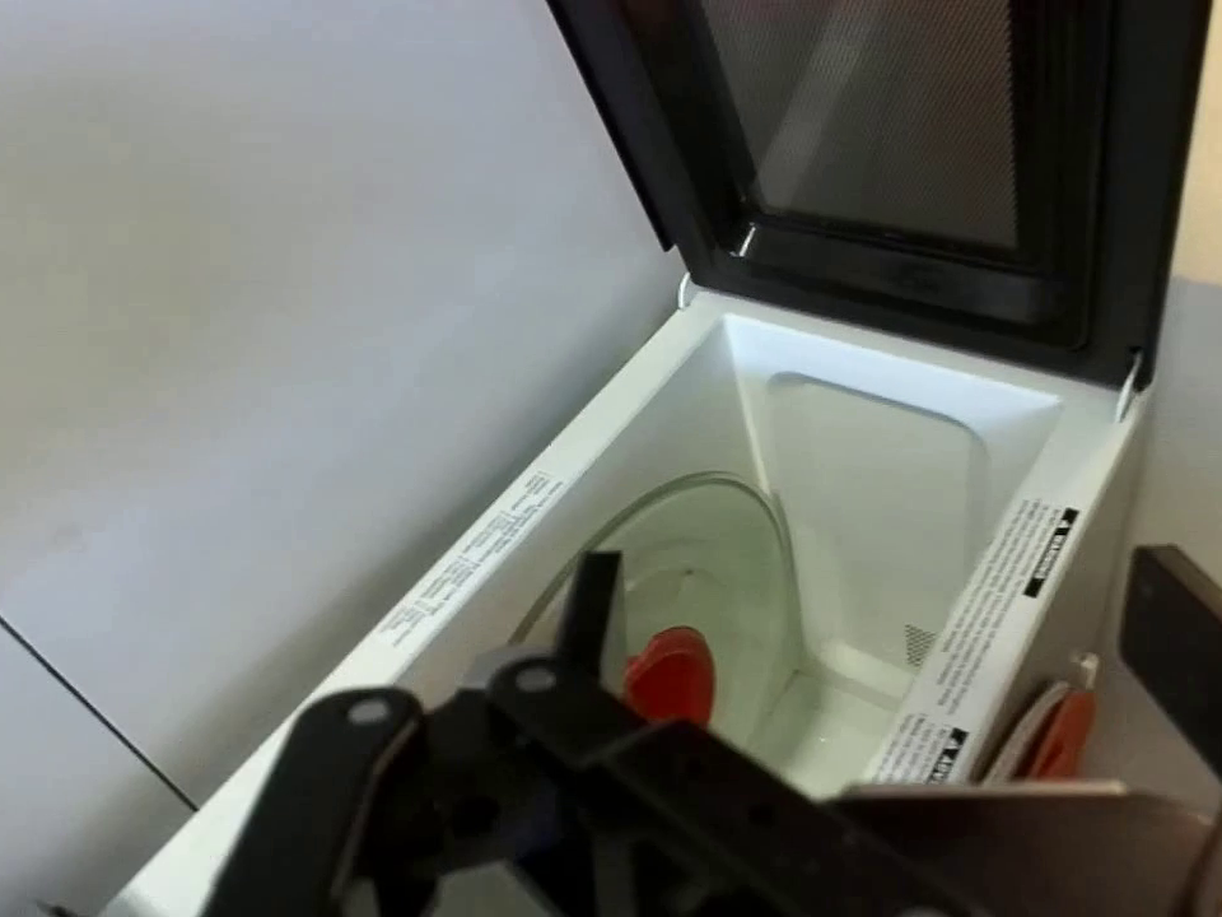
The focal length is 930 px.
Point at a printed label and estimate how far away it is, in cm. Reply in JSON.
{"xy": [486, 543], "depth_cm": 48.2}
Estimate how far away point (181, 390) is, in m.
0.362
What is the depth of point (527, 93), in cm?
46.0
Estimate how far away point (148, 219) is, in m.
0.334
